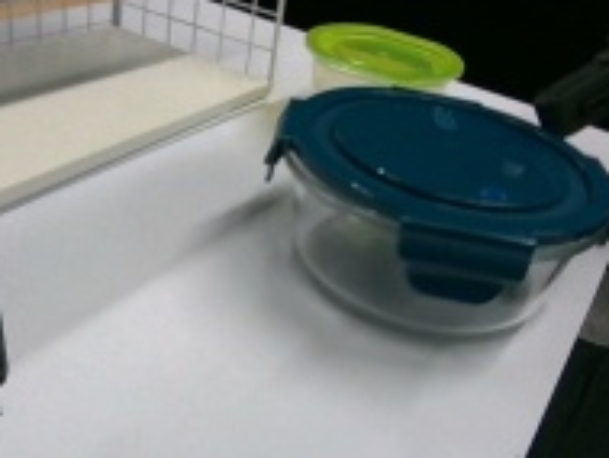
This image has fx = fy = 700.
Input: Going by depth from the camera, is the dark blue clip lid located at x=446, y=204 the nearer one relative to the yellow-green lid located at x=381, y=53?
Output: Yes
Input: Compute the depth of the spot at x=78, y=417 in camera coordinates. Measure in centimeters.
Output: Roughly 23.7 cm
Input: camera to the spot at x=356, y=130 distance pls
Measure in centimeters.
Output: Roughly 33.2 cm
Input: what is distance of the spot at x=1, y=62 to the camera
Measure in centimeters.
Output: Roughly 45.3 cm
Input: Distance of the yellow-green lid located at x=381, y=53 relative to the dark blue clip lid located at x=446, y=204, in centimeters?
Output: Roughly 21.3 cm
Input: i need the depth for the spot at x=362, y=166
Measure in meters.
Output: Roughly 0.305 m
